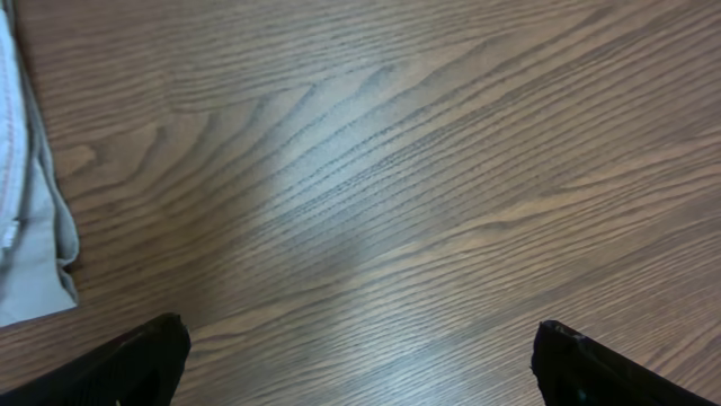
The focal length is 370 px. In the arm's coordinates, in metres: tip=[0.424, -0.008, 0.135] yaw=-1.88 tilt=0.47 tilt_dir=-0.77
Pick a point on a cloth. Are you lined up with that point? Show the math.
Cloth: pixel (38, 235)
Where the gripper would land: (309, 247)
Gap right in the image ≈ -0.136 m
Gap up in the image ≈ 0.013 m
Image right, in the arm's axes = (cos(yaw), sin(yaw)) = (cos(-1.88), sin(-1.88)) = (-0.304, -0.953)
Image up, in the arm's axes = (-sin(yaw), cos(yaw)) = (0.953, -0.304)
Move = gap right * image right + gap up * image up = -0.136 * (-0.304, -0.953) + 0.013 * (0.953, -0.304) = (0.054, 0.126) m
New position = tip + move = (0.424, -0.008) + (0.054, 0.126) = (0.478, 0.118) m
Distance to move = sqrt(0.054^2 + 0.126^2) = 0.137 m
Lined up (within 0.02 m)? 0.137 >= 0.02, so no
